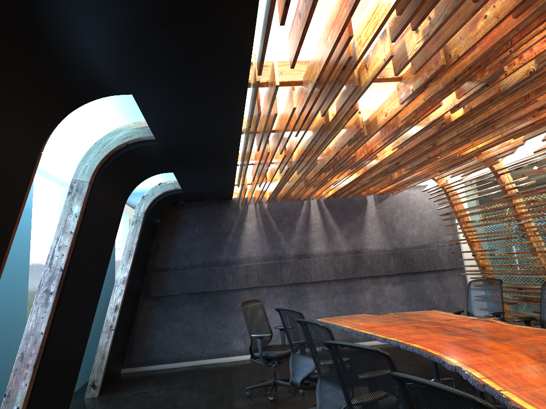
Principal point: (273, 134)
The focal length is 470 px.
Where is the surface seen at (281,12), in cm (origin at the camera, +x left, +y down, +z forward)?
(-4, -62, 237)

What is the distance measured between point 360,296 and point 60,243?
6.63m

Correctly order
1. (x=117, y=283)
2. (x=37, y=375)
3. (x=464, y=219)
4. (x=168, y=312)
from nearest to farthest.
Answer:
1. (x=37, y=375)
2. (x=117, y=283)
3. (x=464, y=219)
4. (x=168, y=312)

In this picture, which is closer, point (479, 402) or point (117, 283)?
point (479, 402)

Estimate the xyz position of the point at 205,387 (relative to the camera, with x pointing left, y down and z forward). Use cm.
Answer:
(102, 382, 704)

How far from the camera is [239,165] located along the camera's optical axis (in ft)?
21.2

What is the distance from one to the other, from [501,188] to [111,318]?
6305 millimetres

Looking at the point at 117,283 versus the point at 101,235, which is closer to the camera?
the point at 101,235

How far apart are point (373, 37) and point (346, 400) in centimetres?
225

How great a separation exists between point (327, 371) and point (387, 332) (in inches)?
69.2

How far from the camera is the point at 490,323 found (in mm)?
5497

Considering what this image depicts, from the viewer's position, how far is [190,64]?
123 inches

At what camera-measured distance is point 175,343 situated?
8.85 metres

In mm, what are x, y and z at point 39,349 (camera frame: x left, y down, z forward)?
(2112, 1941, 4223)

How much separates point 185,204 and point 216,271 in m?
1.49

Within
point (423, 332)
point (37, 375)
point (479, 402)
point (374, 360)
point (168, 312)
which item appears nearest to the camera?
point (479, 402)

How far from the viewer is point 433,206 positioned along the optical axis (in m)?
10.1

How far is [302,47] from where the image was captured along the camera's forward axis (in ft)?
13.8

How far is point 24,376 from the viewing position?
4.16 meters

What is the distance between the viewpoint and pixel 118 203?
589cm

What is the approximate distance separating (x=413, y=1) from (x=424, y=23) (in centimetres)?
41

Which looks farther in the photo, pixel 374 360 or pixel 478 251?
pixel 478 251

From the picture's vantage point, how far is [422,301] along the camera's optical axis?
9531 mm
